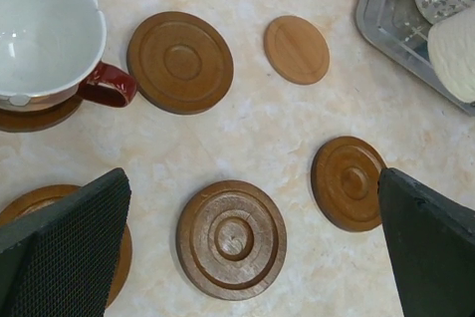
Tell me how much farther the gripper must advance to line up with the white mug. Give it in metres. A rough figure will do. 0.20m
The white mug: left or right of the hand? Left
